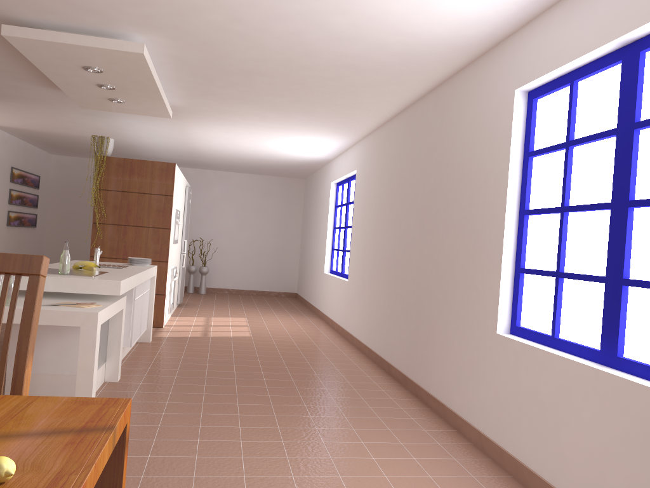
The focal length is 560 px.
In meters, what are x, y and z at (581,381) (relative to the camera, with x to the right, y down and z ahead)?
(1.14, 0.61, 2.51)

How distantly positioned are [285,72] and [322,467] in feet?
9.80

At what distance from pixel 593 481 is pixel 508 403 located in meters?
0.75

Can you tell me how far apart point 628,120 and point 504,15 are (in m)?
1.04

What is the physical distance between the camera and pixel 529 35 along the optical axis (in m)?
3.19

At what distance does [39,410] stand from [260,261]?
34.4 feet

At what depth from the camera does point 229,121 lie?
258 inches

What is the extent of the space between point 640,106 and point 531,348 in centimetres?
127

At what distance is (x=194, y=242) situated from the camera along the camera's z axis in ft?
37.6

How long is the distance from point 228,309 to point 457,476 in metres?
6.47

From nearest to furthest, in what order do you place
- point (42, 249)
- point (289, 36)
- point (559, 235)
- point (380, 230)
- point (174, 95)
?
point (559, 235) → point (289, 36) → point (174, 95) → point (380, 230) → point (42, 249)

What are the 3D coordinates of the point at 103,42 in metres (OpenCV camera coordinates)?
(-1.50, -1.36, 3.80)

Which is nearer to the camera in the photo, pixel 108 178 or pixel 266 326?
pixel 108 178

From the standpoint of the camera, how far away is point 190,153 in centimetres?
937

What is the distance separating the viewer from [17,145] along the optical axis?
9.14 metres

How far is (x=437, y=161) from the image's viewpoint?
4456mm

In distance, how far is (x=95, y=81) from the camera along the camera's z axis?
469 centimetres

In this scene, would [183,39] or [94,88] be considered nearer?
[183,39]

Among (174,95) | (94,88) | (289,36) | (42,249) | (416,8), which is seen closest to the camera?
(416,8)

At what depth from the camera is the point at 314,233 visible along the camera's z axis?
33.3ft

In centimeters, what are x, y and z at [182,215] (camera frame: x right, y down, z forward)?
(-217, -43, 856)

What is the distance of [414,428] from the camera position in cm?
367

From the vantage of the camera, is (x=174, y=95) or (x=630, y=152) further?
(x=174, y=95)
